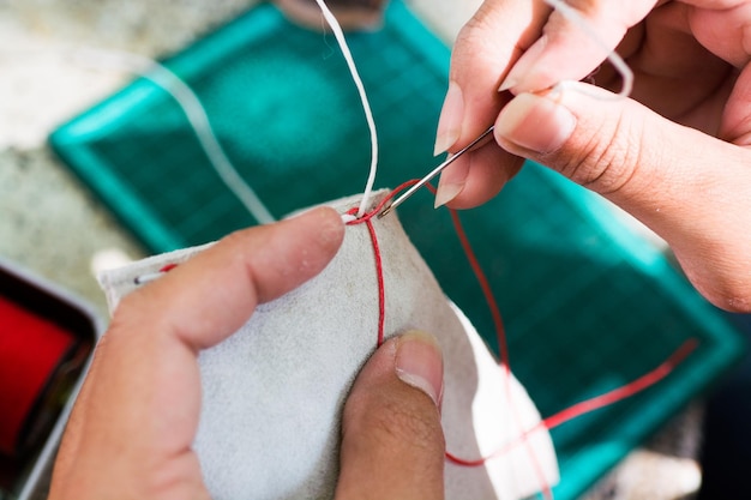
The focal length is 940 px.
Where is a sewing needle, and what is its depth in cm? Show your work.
Position in the image: (437, 172)
Edge pixels: (378, 216), (493, 127)
Apparent size = √((493 - 378)² + (216 - 127)²) = 145 px
Actual size ≈ 3.1 cm
Depth = focal length × actual size / apparent size = 940 × 3.1 / 145 = 20.1 cm
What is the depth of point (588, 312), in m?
0.27
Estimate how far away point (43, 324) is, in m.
0.23
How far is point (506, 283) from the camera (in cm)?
27.1
